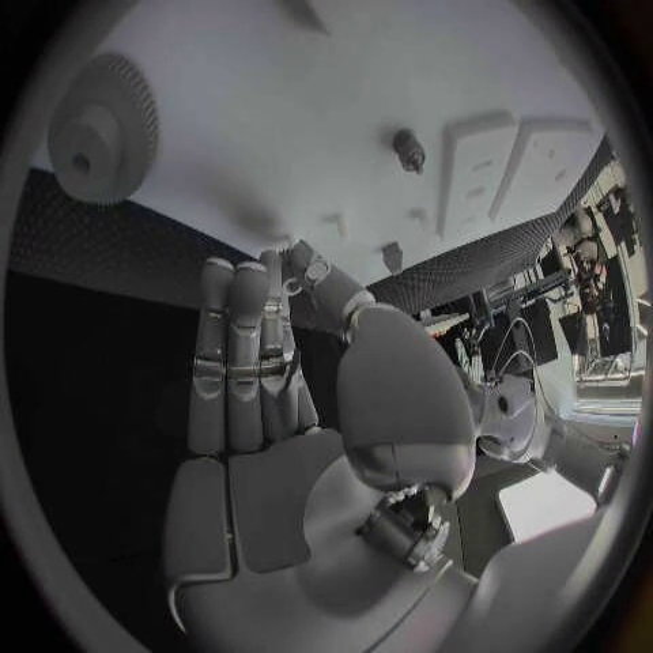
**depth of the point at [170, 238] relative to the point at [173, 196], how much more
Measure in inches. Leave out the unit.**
1.0

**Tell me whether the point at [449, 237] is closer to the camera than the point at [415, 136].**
no

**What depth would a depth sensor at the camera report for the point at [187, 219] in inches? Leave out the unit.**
3.6

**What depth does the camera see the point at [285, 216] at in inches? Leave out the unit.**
4.6

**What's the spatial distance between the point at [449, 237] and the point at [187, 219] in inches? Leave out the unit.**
9.9

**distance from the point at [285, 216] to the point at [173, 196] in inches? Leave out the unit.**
2.9

